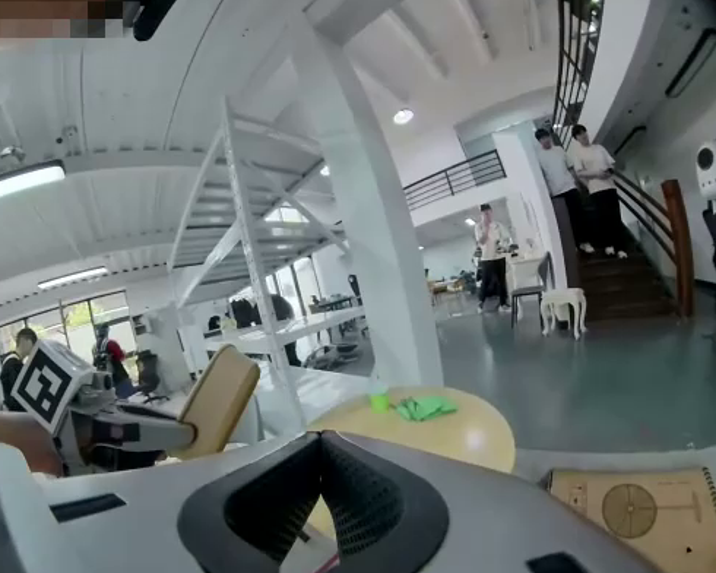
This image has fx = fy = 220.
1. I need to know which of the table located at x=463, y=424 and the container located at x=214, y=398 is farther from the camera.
The table.
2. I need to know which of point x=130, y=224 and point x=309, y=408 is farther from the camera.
Point x=130, y=224.
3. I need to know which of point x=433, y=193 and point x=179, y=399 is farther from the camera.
Point x=433, y=193.
